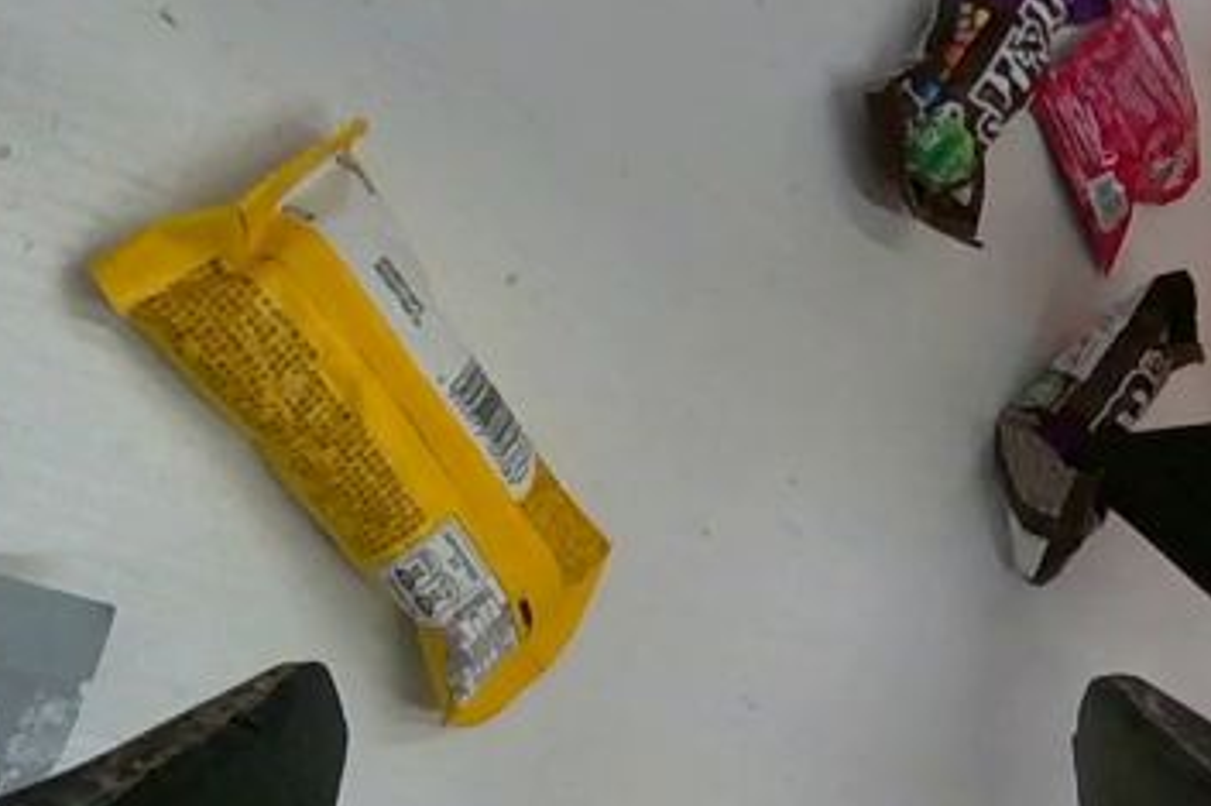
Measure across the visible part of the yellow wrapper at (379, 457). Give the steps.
True size: about 12.8 cm
Edge pixels: (232, 208), (518, 692)
Size in pixels = sqrt((518 - 232)^2 + (692 - 208)^2) = 562 px
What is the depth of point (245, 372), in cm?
26.8
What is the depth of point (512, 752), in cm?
34.7
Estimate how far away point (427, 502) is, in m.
0.291
